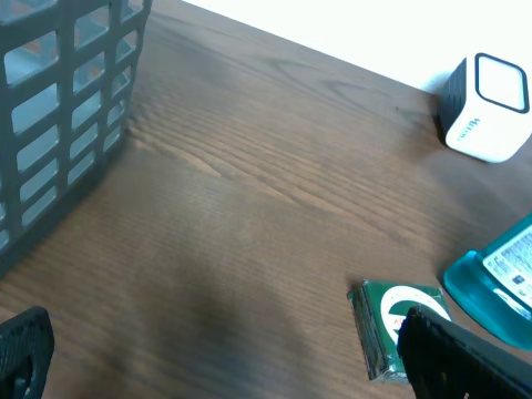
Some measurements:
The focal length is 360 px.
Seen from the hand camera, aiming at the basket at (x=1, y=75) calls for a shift up.
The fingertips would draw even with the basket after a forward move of 0.05 m.
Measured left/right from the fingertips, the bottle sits 0.20 m to the right.
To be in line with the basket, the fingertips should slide 0.07 m to the left.
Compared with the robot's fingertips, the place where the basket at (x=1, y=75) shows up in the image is higher.
